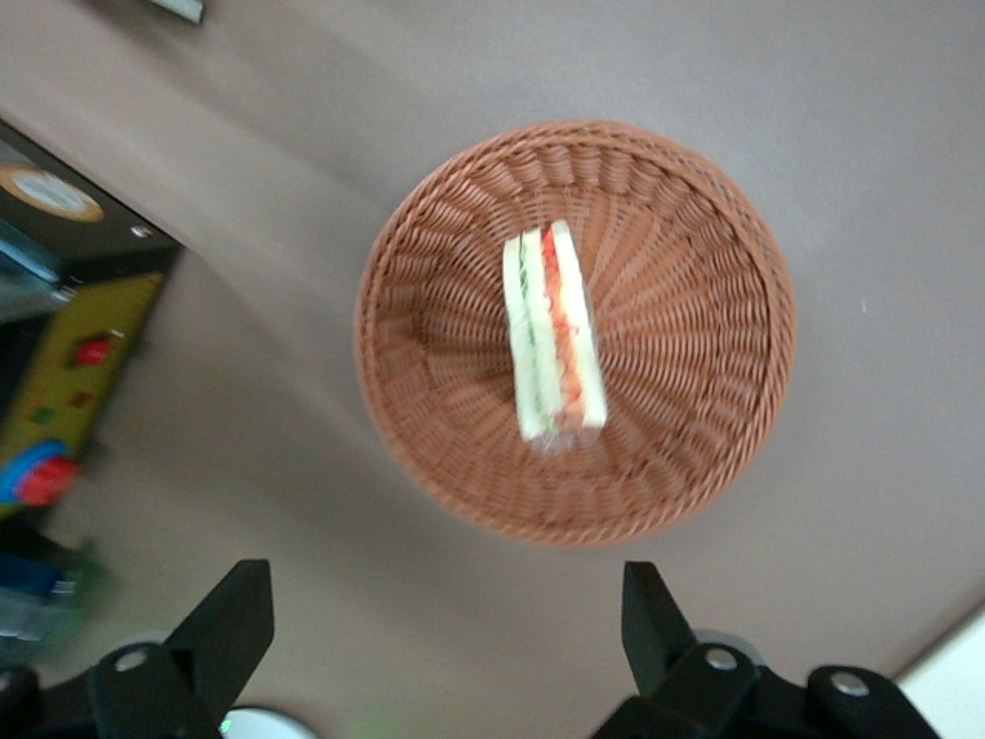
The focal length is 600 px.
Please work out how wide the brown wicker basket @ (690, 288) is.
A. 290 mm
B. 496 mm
A.
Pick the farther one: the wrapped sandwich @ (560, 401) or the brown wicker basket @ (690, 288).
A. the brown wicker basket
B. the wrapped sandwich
A.
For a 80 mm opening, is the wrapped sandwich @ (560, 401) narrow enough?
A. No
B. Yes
B.
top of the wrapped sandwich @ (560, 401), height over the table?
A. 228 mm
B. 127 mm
B.
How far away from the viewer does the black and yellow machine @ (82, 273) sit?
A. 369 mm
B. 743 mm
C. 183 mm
A.
